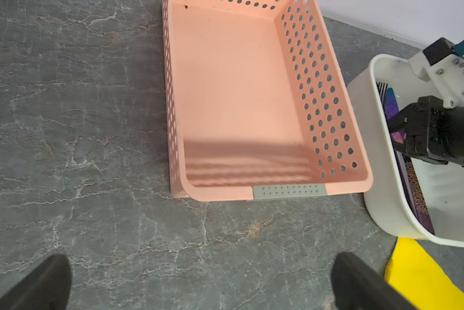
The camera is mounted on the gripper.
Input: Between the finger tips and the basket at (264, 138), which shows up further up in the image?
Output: the basket at (264, 138)
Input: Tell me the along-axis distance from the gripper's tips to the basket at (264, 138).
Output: ~24.7cm
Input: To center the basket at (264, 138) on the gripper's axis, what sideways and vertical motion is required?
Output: right: 9.5cm and down: 9.7cm
